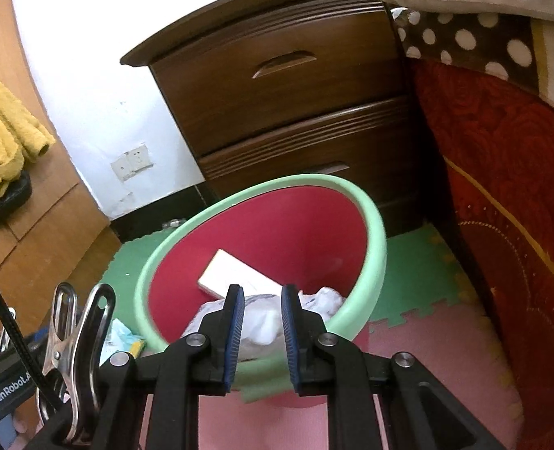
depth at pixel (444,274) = 0.397 meters
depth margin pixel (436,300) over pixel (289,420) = 0.073 meters
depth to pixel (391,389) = 0.062 meters
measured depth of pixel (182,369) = 0.063 meters
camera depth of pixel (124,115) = 0.687 meters
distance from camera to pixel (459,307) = 0.333 meters
